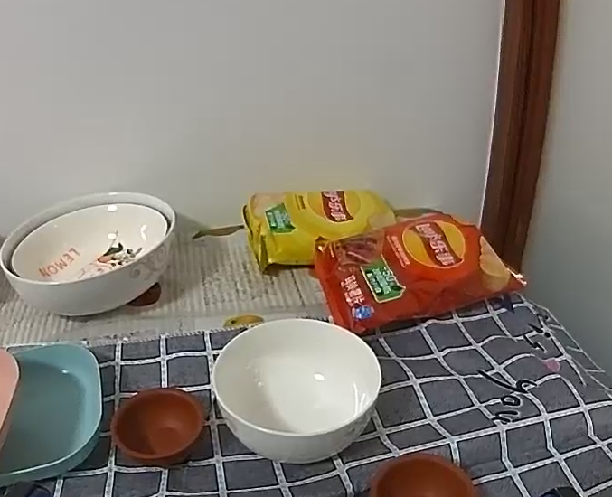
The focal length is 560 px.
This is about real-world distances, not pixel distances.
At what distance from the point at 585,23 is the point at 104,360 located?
2.062 ft

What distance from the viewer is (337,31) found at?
623 mm

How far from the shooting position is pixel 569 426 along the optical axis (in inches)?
15.58

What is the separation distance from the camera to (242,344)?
1.385 ft

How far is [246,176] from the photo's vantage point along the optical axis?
26.88 inches

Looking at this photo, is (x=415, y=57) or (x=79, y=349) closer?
(x=79, y=349)

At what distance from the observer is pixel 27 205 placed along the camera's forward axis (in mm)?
627

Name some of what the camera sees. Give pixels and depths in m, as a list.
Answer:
- red snack bag (416, 270): 0.514 m
- yellow snack bag (316, 225): 0.605 m
- white bowl (296, 388): 0.427 m
- brown bowl (158, 424): 0.404 m

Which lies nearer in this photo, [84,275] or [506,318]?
[506,318]

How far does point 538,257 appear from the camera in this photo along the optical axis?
0.725m

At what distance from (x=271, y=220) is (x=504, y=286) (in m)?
0.251

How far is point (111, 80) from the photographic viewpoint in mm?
590

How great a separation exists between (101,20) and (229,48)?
5.85 inches

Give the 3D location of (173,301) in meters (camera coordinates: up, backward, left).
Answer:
(-0.053, -0.563, 0.137)

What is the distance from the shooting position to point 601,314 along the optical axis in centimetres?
60.2

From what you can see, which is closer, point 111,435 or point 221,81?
point 111,435

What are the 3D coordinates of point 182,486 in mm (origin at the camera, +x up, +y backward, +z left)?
(-166, -360, 88)

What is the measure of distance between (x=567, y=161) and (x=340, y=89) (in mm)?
293
